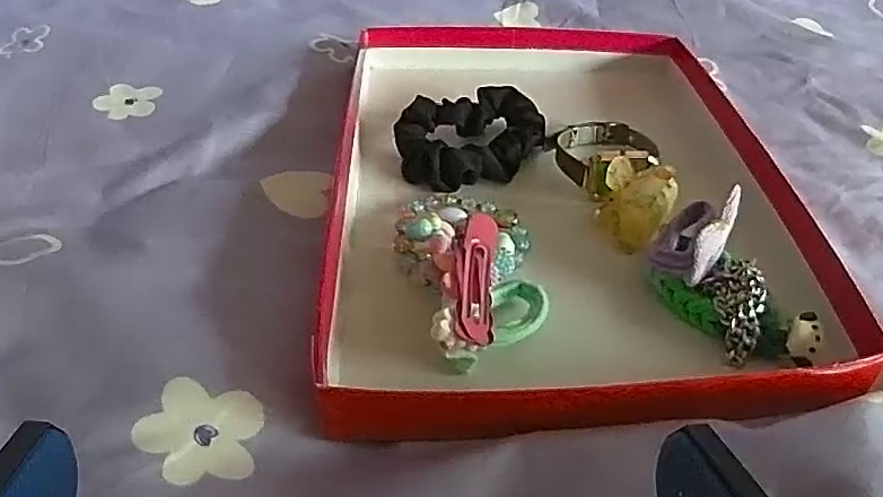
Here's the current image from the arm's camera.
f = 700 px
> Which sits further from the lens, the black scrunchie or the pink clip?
the black scrunchie
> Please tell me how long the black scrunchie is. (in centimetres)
approximately 8.0 centimetres
